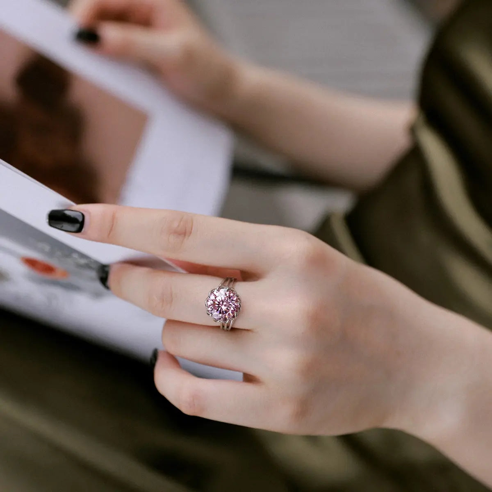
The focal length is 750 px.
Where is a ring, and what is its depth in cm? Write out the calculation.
Location: (224, 303)
Edge pixels: (222, 329), (227, 277)
Size in pixels = √((227 − 222)² + (329 − 277)²) = 52 px
True size ≈ 2.0 cm
Distance = focal length × true size / size in pixels = 750 × 2.0 / 52 = 28.8 cm
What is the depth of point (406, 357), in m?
0.32
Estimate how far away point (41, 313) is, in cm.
34.4
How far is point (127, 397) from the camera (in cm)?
33.8
